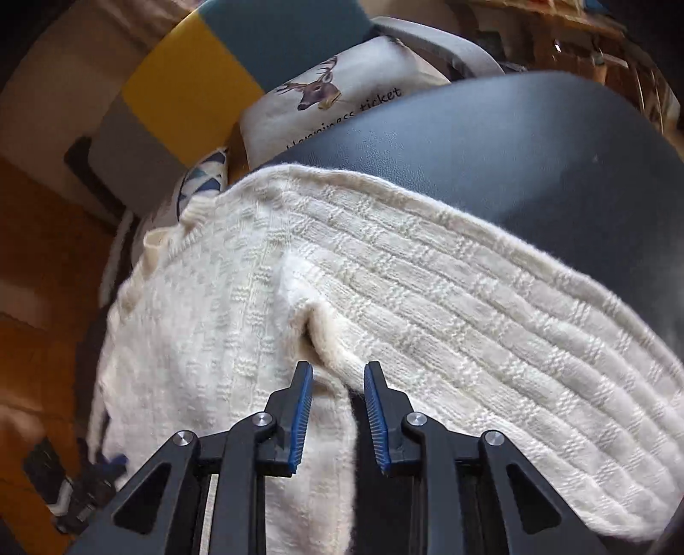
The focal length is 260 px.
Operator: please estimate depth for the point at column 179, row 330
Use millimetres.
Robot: 231 millimetres
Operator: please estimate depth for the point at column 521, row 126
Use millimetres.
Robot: 143 millimetres
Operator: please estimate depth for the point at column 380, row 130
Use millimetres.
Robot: 214 millimetres
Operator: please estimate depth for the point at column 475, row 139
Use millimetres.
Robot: 162 millimetres
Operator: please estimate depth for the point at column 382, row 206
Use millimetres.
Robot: 167 millimetres
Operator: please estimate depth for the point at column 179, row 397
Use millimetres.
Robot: 199 millimetres
